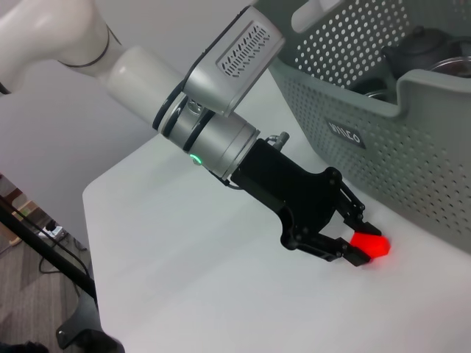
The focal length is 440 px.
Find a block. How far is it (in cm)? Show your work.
Location: (369, 246)
Edge pixels: (350, 244), (389, 249)
Span in pixels = √((389 − 350)² + (249 − 244)²) = 39 px
Actual span ≈ 3.5 cm
Distance = focal length × actual span ÷ span in pixels = 440 × 3.5 ÷ 39 = 39.5 cm
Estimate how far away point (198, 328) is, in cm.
46.1
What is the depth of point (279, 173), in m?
0.374
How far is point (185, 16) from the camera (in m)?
0.792
